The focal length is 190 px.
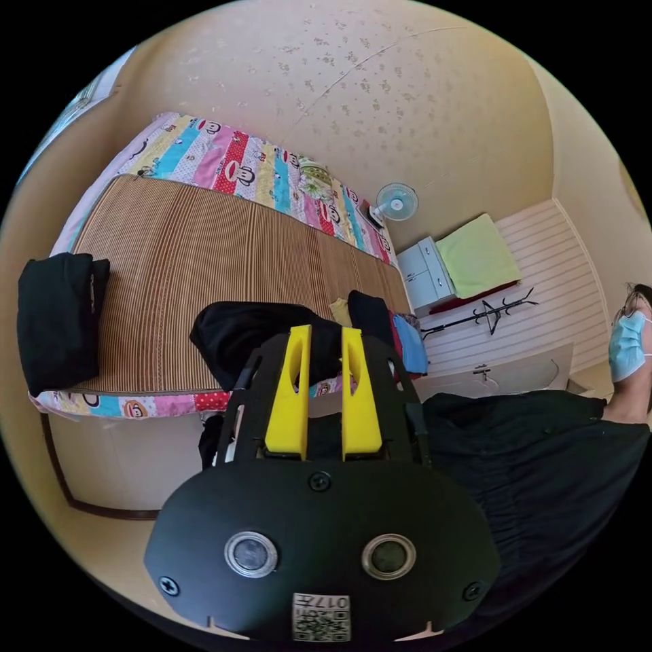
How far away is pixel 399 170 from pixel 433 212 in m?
0.856

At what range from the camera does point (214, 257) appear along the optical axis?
0.577 meters

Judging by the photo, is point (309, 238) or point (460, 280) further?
point (460, 280)

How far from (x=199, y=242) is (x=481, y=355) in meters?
3.067

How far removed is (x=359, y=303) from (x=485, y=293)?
235.1cm

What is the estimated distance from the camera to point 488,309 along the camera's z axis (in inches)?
80.76

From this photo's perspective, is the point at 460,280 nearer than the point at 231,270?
No

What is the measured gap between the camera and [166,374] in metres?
0.406

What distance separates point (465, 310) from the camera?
2270 mm

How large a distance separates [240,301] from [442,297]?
245.0 cm

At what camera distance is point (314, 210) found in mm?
1074

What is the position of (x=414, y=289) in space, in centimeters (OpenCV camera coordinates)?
(117.9, -60.3, 246.5)

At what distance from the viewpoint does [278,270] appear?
75.6cm

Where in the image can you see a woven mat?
(204, 258)

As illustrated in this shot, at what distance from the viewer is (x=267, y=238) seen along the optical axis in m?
0.762

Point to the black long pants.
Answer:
[251, 333]

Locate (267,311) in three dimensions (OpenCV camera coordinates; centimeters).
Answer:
(-19.1, -6.7, 56.9)

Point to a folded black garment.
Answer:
(58,326)

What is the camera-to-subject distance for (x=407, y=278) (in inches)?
98.93

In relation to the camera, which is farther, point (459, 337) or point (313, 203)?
point (459, 337)
